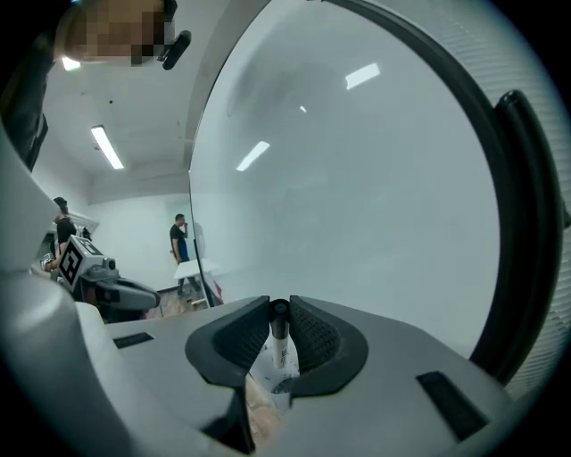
the dark cap at 279,323 distance to camera ... 95 millimeters
depth excess of the spot at pixel 202,149 over the spot at pixel 314,271 ... 328 millimeters
distance camera to the spot at pixel 332,165 ... 86 millimeters
the spot at pixel 381,209 ↔ the dark cap at 279,323 distance ... 109 millimeters
the spot at pixel 381,209 camera distance ... 67 millimeters
the spot at pixel 338,283 camera distance ... 94 millimeters
farthest of the spot at pixel 396,283 and the spot at pixel 226,185 ... the spot at pixel 226,185
the spot at pixel 338,283 ↔ the spot at pixel 226,185 distance ... 252 millimeters
